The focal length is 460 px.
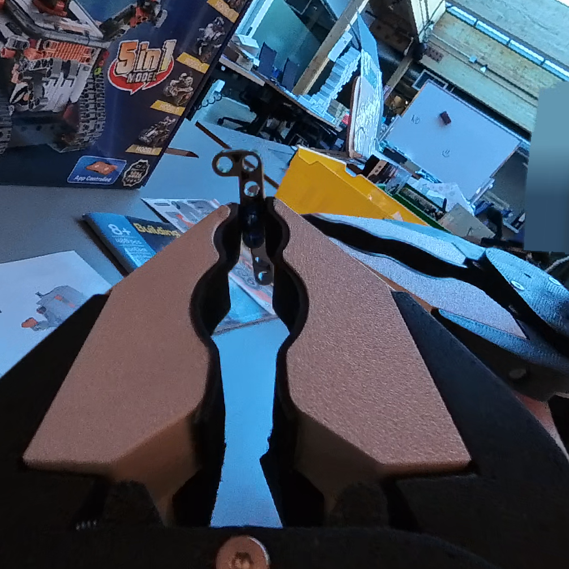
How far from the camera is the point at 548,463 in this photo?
6.9cm

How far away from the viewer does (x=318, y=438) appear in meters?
0.071

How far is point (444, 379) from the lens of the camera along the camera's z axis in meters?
0.080

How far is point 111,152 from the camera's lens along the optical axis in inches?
13.80

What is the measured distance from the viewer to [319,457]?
7.2 centimetres

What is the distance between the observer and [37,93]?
0.848 feet

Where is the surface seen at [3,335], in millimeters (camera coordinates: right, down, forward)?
(-128, 22, 199)

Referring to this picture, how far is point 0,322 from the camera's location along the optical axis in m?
0.205

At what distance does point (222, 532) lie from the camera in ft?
0.180

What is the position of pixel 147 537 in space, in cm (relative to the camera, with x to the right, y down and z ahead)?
(-1.6, 2.9, 5.4)

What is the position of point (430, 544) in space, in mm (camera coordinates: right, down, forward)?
(16, 29, 56)

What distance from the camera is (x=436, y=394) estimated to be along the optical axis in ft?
0.253
